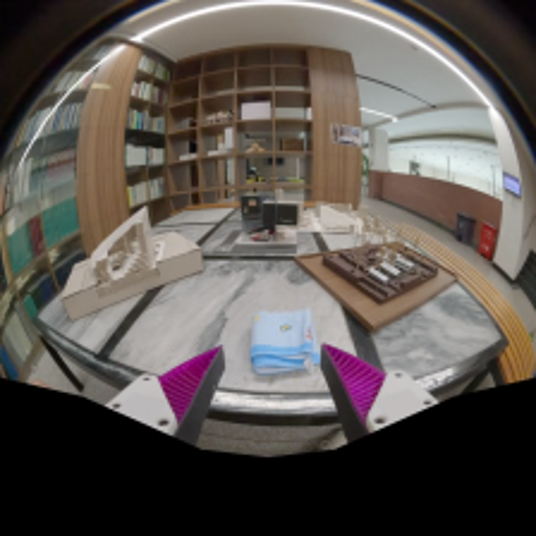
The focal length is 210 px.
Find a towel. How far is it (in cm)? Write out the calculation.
Pixel: (285, 340)
Opposite edges: (251, 343), (313, 339)
Size in pixels = √((313 - 251)² + (343 - 339)²) = 62 px
Actual size ≈ 12.3 cm
Distance = focal length × actual size / size in pixels = 210 × 12.3 / 62 = 41.7 cm
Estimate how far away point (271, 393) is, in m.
0.31
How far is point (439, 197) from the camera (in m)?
3.78
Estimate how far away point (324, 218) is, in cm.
131.6
